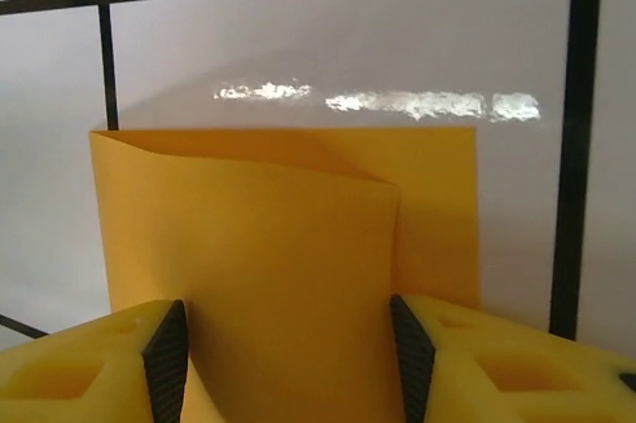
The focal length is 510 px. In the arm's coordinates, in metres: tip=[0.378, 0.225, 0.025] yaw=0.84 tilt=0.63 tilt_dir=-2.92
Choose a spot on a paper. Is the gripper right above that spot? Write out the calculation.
Paper: pixel (251, 234)
Going straight down, the gripper lands at: (300, 313)
Gap right in the image ≈ -0.010 m
Gap up in the image ≈ 0.014 m
Image right, in the arm's axes = (cos(yaw), sin(yaw)) = (cos(0.84), sin(0.84)) = (0.667, 0.745)
Image up, in the arm's axes = (-sin(yaw), cos(yaw)) = (-0.745, 0.667)
Move = gap right * image right + gap up * image up = -0.010 * (0.667, 0.745) + 0.014 * (-0.745, 0.667) = (-0.017, 0.002) m
Target = tip + move = (0.378, 0.225) + (-0.017, 0.002) = (0.361, 0.227) m
Distance to move = sqrt((-0.017)^2 + 0.002^2) = 0.017 m
Lined up (within 0.02 m)? 0.017 < 0.02, so yes
